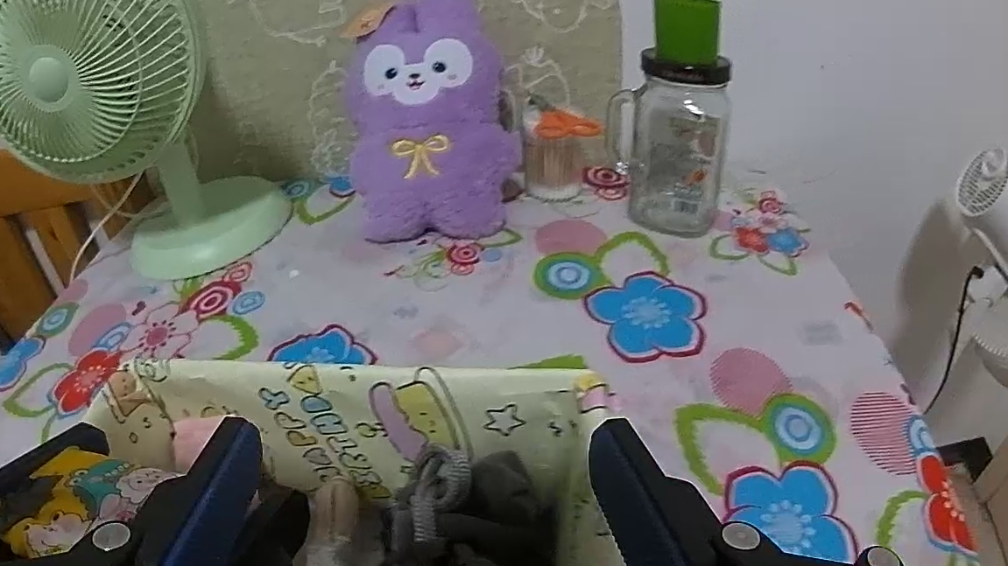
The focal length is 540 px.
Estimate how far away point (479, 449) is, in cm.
19.3
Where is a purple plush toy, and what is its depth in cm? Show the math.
Position in the image: (430, 162)
Endpoints: (354, 119), (497, 111)
Size in pixels = √((497 − 354)² + (119 − 111)²) = 143 px
Real size ≈ 11.9 cm
Distance from the camera = focal length × real size ÷ size in pixels = 540 × 11.9 ÷ 143 = 44.9 cm
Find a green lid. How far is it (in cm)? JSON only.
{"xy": [683, 20], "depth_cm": 31.8}
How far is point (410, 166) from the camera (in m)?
0.416
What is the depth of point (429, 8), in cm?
43.8
